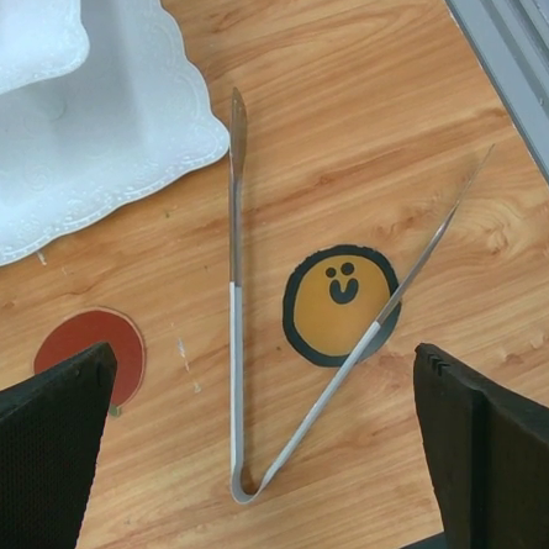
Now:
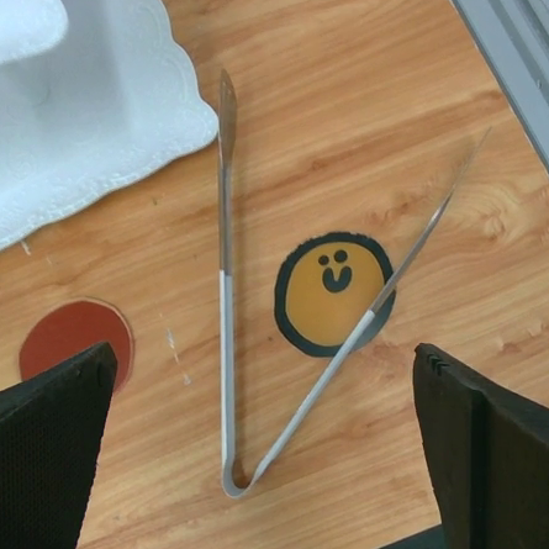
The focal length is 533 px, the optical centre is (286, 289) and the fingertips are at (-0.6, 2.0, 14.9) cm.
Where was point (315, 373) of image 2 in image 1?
[322, 382]
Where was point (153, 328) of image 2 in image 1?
[165, 338]
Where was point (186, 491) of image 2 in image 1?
[196, 497]
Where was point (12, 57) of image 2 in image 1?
[36, 79]
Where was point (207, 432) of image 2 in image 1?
[217, 439]
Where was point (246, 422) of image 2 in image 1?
[254, 430]
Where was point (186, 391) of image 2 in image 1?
[197, 399]
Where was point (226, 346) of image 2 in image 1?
[235, 354]
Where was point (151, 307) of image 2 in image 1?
[162, 317]
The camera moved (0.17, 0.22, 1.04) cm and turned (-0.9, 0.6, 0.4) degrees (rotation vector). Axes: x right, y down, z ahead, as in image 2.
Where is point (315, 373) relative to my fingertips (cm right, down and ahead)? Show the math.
Match in image 1: (322, 382)
Lens distortion: small
Without the rotation = (322, 382) rotated by (0.9, -0.6, -0.4) degrees = (317, 373)
Parallax in x = 317 - 315 = 2 px, too small to triangulate
Depth by eye ~ 36.3 cm
Right of the camera = (x - centre x) * depth / focal length = (315 - 286) * 36.3 / 533 = 2.0 cm
Down from the camera = (y - centre y) * depth / focal length = (373 - 289) * 36.3 / 533 = 5.7 cm
From the fingertips = (right, down, depth) - fingertips = (2.0, 5.7, 36.3) - (-0.6, 2.0, 14.9) = (2.6, 3.7, 21.4) cm
Would the fingertips close on that exact spot? no
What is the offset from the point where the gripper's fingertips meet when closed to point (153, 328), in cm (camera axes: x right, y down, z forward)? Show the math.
Match in image 1: (165, 338)
Lens distortion: small
Without the rotation = (165, 338) rotated by (0.9, -0.6, -0.4) degrees = (160, 331)
Parallax in x = 160 - 153 = 7 px, too small to triangulate
Depth by eye ~ 38.0 cm
Right of the camera = (x - centre x) * depth / focal length = (153 - 286) * 38.0 / 533 = -9.5 cm
Down from the camera = (y - centre y) * depth / focal length = (328 - 289) * 38.0 / 533 = 2.8 cm
From the fingertips = (right, down, depth) - fingertips = (-9.5, 2.8, 38.0) - (-0.6, 2.0, 14.9) = (-8.9, 0.8, 23.1) cm
Would the fingertips close on that exact spot? no
